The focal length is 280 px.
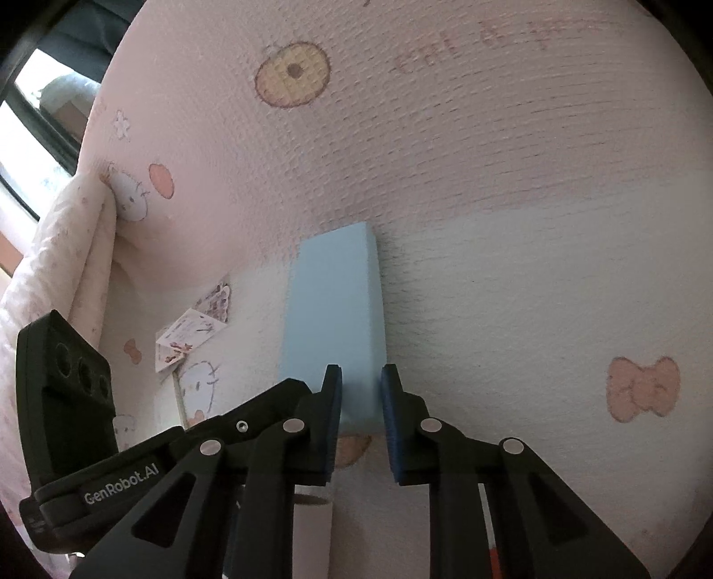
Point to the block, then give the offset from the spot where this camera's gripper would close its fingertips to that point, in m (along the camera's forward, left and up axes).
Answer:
[333, 311], offset (0.029, 0.016, 0.030)

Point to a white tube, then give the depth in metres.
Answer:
[312,525], 0.119 metres

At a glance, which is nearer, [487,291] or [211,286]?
[487,291]

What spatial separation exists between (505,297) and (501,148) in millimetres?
111

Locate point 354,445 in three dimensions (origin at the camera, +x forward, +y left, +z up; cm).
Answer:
(15.1, 0.3, -8.9)

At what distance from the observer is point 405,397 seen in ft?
0.30

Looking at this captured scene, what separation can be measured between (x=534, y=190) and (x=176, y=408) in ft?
1.47

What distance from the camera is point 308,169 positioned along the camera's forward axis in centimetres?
22.3

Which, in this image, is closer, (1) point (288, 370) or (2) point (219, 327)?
(1) point (288, 370)

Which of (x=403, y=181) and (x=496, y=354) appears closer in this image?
(x=496, y=354)

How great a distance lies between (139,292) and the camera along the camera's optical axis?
0.50 m

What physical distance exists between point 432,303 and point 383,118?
0.14m

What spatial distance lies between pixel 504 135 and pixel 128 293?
0.74 metres

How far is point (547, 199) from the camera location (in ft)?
0.47

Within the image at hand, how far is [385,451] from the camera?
0.461 ft

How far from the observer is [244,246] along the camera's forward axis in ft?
1.04

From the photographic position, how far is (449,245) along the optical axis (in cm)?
17.7

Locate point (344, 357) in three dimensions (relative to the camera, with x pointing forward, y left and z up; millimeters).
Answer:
(136, 7, -29)

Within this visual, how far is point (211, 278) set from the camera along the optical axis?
0.39 m
